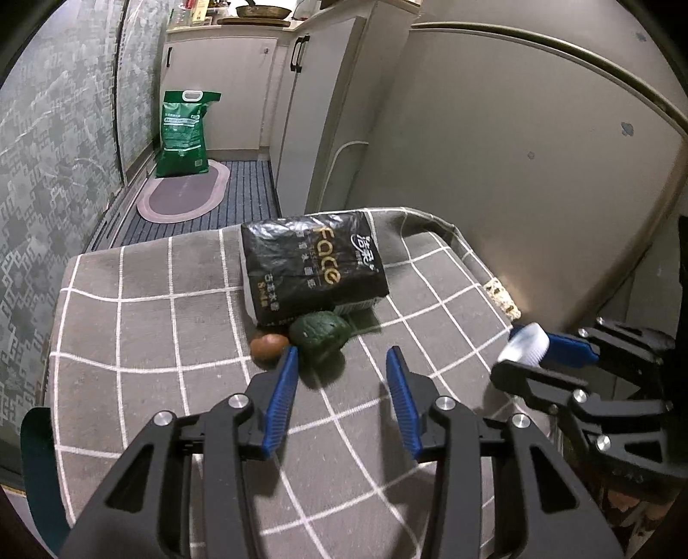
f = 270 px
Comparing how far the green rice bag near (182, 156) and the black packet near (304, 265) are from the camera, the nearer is the black packet.
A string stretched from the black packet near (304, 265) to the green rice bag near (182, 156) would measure 120.3 centimetres.
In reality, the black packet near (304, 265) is 5.1 centimetres wide.
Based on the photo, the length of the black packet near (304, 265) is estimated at 7.3 centimetres.
